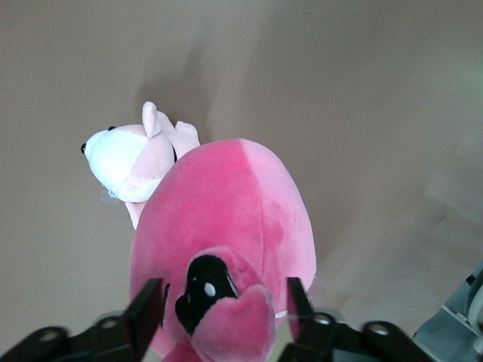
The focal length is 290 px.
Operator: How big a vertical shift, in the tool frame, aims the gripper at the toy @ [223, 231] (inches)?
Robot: up 1.3 inches
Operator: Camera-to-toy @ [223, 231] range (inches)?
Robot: 6.2 inches
